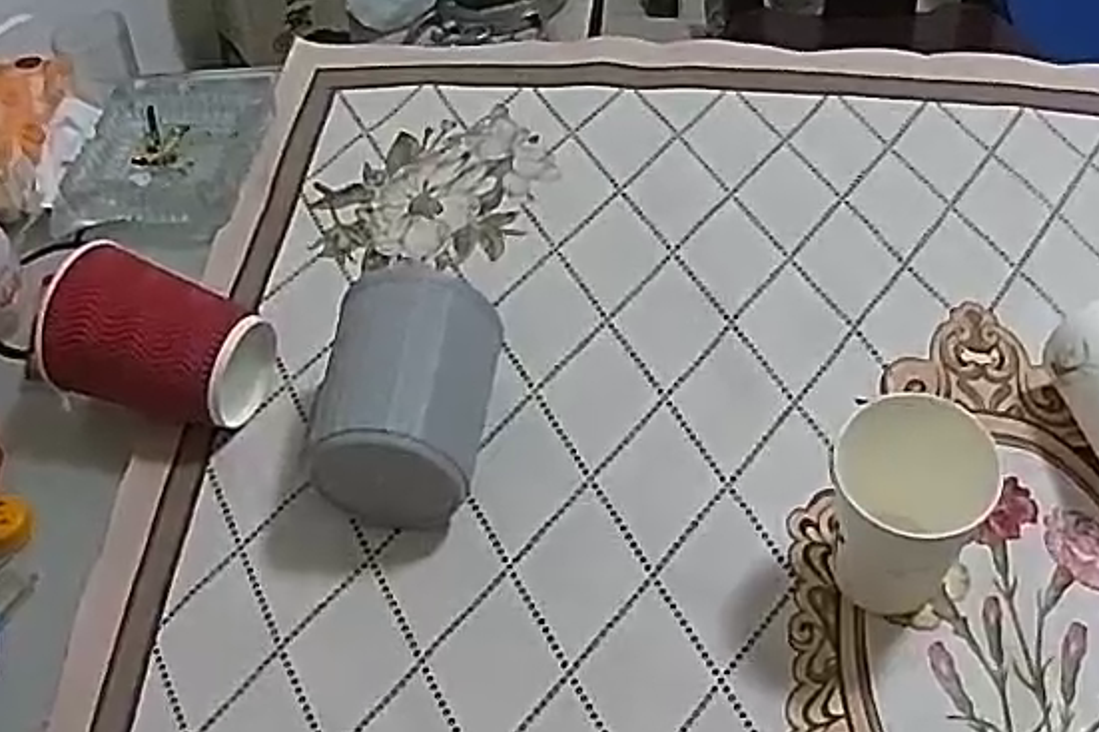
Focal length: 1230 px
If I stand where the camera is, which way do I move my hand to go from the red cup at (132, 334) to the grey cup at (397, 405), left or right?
right
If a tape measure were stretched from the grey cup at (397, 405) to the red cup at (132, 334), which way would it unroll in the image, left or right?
left
